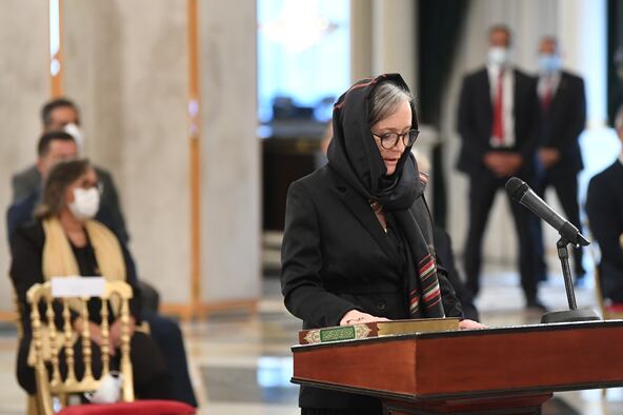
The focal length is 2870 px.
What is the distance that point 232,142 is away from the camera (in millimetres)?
19886

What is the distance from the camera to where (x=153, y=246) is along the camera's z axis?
64.8ft

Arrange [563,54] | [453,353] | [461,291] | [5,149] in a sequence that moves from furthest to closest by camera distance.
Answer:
[563,54]
[5,149]
[461,291]
[453,353]

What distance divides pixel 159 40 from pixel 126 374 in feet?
30.8

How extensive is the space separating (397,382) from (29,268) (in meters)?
5.28

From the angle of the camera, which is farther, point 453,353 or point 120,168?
point 120,168

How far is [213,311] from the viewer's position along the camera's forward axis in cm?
2026

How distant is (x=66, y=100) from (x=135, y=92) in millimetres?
4686

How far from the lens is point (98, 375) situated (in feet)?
33.7

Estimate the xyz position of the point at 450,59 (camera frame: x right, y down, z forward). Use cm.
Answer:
(142, -150, 2919)

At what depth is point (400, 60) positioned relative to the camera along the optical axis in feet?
89.4

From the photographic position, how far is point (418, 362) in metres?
5.21

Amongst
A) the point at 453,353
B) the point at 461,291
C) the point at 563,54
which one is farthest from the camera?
the point at 563,54

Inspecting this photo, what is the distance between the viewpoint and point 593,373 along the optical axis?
5.56m

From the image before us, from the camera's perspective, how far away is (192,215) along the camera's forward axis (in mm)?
19717

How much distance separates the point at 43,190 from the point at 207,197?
344 inches

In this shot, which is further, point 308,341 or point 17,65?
point 17,65

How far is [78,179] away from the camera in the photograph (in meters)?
10.8

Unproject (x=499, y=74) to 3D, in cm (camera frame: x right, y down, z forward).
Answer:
(131, -93, 2002)

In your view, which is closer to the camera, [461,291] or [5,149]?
[461,291]

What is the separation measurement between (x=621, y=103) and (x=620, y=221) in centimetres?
1041

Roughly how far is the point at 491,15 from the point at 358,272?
888 inches

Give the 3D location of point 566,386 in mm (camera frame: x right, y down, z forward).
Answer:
(490, 343, 5508)
